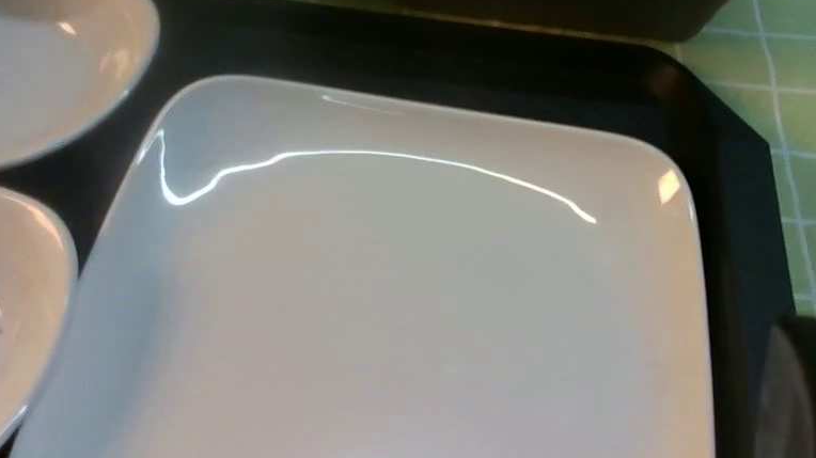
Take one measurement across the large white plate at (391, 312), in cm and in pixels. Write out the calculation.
Actual size ~ 24.7 cm
Edges: (80, 288), (703, 288)
Size in pixels = 703 - 80 = 623 px
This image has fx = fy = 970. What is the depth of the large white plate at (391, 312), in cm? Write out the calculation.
Distance = focal length * actual size / size in pixels = 970 * 24.7 / 623 = 38.5 cm
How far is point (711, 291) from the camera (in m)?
0.407
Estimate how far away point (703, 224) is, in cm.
42.6
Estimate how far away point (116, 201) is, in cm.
39.0
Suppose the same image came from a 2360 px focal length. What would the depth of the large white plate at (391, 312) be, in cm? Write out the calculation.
Distance = focal length * actual size / size in pixels = 2360 * 24.7 / 623 = 93.6 cm
